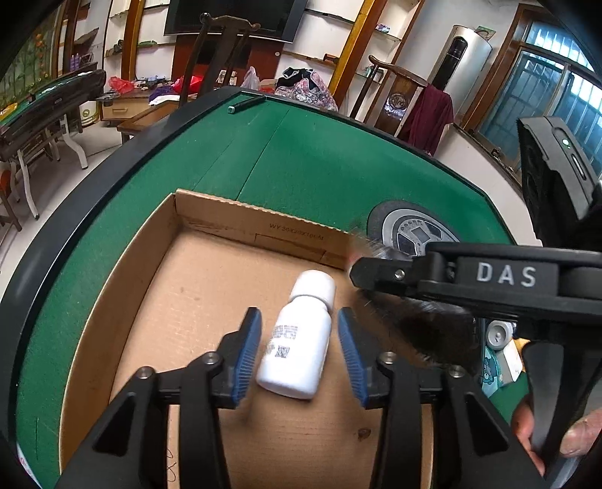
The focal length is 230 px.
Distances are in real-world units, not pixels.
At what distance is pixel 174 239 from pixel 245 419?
0.14 meters

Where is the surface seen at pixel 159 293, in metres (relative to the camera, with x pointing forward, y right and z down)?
(0.139, -0.098, 0.028)

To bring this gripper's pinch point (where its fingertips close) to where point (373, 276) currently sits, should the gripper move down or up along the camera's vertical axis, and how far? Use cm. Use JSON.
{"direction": "up", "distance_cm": 2.2}

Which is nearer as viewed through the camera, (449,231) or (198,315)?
(198,315)

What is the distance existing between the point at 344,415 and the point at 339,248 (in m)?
0.12

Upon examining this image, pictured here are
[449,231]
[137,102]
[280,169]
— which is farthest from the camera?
[137,102]

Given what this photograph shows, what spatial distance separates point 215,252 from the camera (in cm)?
17.2

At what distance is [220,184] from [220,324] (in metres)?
0.15

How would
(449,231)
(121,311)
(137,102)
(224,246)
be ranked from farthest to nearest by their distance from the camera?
(137,102) > (449,231) > (224,246) > (121,311)

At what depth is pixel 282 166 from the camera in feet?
0.93

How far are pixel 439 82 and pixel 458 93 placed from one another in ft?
0.58

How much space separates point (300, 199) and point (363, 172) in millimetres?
152

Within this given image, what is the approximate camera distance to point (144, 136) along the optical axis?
9.66 inches

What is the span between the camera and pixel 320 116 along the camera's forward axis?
18.71 inches

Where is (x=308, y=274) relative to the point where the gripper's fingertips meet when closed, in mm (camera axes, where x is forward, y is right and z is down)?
(21, 6, -21)

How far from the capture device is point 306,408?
0.12 metres

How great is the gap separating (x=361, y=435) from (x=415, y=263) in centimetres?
11.9

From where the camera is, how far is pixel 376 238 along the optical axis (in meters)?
0.24

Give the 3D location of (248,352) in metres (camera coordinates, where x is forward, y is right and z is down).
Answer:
(0.090, -0.022, 0.042)

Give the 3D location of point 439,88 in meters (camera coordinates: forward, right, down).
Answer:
(1.206, 1.081, -1.275)

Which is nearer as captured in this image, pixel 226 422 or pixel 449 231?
pixel 226 422

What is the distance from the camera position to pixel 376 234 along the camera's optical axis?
25.0 centimetres

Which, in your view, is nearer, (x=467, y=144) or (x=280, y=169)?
(x=280, y=169)

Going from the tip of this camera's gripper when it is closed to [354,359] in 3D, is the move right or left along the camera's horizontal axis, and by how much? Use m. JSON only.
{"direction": "right", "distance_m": 0.022}

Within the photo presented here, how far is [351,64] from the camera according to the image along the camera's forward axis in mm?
1432

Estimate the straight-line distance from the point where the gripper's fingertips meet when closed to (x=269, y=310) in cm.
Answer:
3.5

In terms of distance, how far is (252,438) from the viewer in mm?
101
